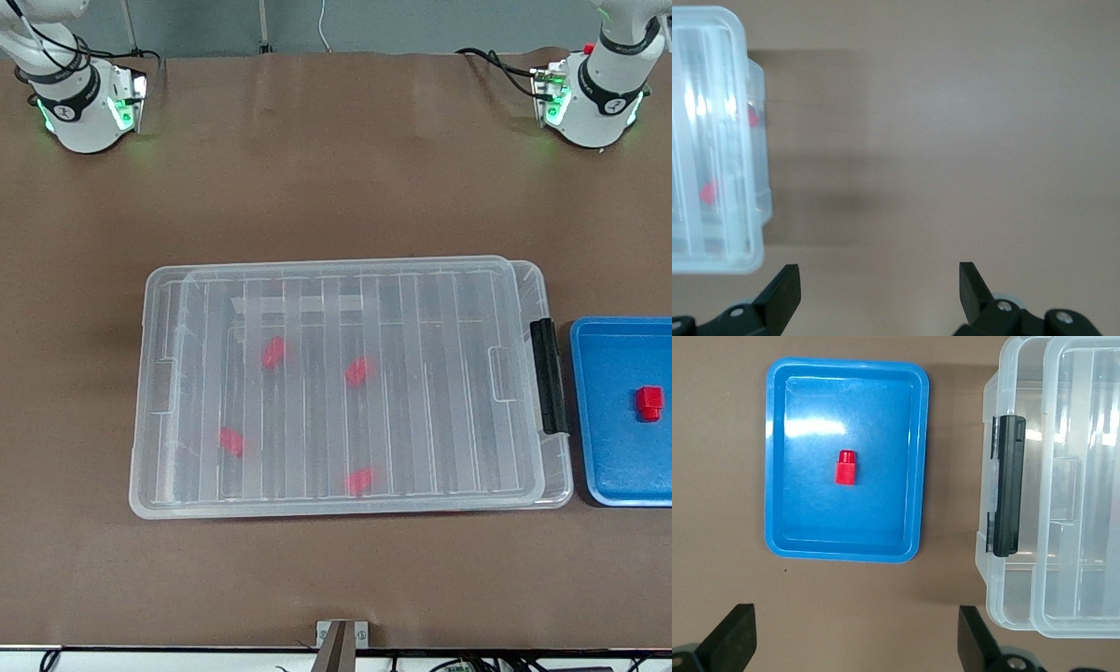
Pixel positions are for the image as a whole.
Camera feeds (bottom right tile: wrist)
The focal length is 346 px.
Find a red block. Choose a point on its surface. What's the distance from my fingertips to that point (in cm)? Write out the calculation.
Where the fingertips would meet: at (856, 625), depth ~ 16.4 cm
Red block: at (846, 467), depth ~ 56.2 cm
Forward = object depth - fingertip depth = 56.2 - 16.4 = 39.8 cm
Right of the fingertips ~ -4.1 cm
Down from the fingertips ~ -10.7 cm
Straight-line distance = sqrt(forward**2 + right**2 + down**2) = sqrt(39.8**2 + (-4.1)**2 + (-10.7)**2) = 41.4 cm
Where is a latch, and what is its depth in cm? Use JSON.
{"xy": [1007, 483], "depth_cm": 42.6}
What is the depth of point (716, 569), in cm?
61.7
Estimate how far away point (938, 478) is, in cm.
59.6
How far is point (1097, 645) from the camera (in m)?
0.64
